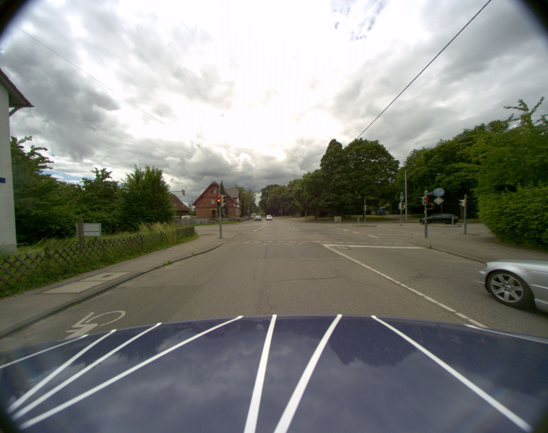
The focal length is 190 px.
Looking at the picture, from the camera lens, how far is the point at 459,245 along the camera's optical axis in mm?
9966

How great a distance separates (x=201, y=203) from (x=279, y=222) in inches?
1001

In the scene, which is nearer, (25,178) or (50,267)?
(50,267)

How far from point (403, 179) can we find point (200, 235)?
48.4m

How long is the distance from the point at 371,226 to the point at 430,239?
9.53 meters

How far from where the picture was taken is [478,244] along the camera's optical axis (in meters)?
10.1

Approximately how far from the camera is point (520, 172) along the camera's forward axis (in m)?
11.2

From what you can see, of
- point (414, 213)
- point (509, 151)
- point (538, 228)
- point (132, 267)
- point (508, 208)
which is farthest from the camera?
point (414, 213)

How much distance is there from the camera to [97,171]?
21.1m

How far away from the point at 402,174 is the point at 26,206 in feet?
188

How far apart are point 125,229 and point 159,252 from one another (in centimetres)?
1763

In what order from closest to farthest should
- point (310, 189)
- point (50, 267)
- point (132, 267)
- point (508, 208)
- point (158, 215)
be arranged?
point (50, 267) → point (132, 267) → point (508, 208) → point (158, 215) → point (310, 189)

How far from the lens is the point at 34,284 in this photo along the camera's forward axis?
4.51 m

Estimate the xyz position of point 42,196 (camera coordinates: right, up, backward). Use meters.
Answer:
(-17.97, 1.74, -14.89)

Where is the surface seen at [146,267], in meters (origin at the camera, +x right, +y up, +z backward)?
(-4.43, -1.67, -6.65)

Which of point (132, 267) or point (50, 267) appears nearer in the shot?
point (50, 267)

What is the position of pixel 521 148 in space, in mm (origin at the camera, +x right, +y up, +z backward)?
(13930, 3962, -10870)

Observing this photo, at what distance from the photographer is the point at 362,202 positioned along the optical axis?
1595 inches

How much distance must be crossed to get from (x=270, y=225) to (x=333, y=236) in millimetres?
19736

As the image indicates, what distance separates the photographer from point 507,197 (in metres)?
9.68

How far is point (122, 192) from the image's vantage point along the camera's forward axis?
57.9ft

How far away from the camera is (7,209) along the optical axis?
7975 millimetres

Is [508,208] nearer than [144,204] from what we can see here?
Yes
